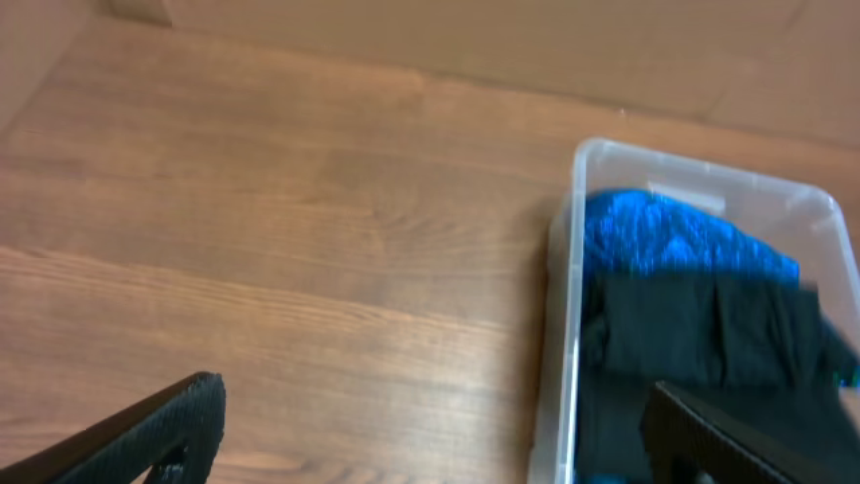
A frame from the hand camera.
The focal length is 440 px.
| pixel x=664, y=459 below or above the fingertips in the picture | below |
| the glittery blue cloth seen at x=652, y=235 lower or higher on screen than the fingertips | higher |
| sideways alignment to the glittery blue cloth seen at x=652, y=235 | right by 21.2 cm |
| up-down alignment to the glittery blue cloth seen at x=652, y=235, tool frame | down by 10.6 cm |
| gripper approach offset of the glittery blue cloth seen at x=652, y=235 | 30.9 cm |
